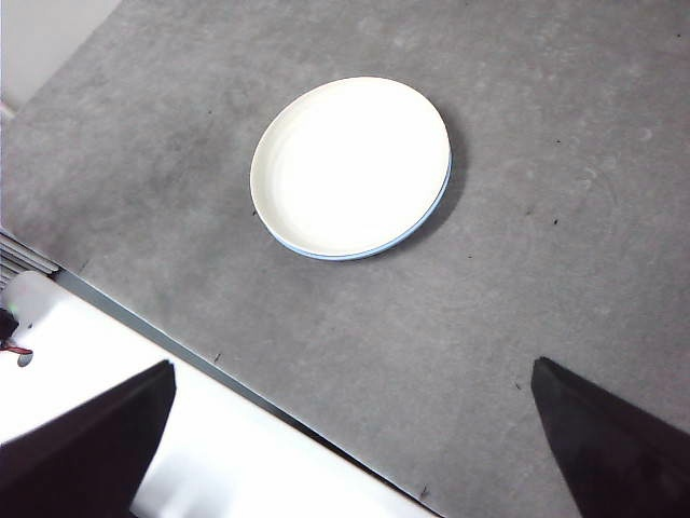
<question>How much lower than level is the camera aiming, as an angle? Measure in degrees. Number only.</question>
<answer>59</answer>
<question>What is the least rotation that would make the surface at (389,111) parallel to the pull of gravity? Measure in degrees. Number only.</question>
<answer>59</answer>
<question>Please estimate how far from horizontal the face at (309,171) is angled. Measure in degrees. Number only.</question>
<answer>2</answer>
